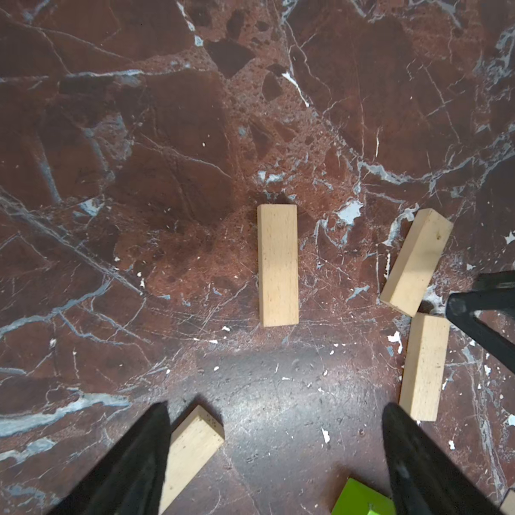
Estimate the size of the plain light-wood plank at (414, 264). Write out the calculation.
Physical size ≈ 7.6 cm
Edges: (395, 309), (438, 213)
Size in the image = √((438 - 395)² + (309 - 213)²) = 105 px
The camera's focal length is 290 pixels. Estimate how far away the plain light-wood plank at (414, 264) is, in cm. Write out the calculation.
Distance = focal length × physical size / size in the image = 290 × 7.6 / 105 = 21.0 cm
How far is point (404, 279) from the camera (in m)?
0.216
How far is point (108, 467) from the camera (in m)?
0.068
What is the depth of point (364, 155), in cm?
22.1
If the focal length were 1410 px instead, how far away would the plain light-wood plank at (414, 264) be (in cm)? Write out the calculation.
Distance = focal length × physical size / size in the image = 1410 × 7.6 / 105 = 102.1 cm
